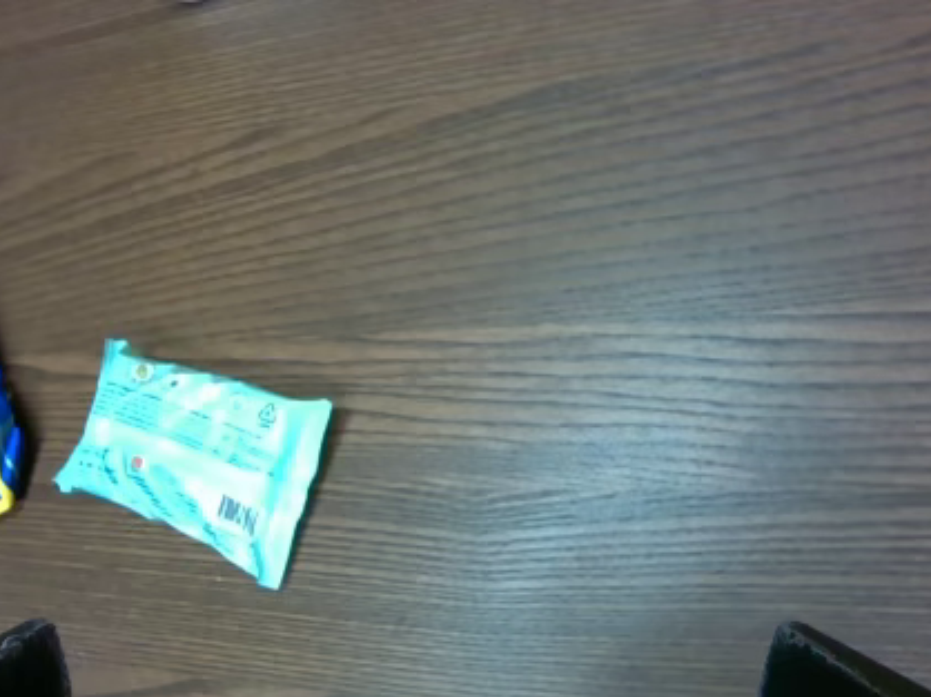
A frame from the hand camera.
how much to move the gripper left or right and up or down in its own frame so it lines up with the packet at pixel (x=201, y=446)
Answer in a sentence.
Go 9.8 centimeters left and 8.9 centimeters down.
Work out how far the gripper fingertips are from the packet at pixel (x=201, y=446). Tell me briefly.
Looks like 26.0 centimeters.
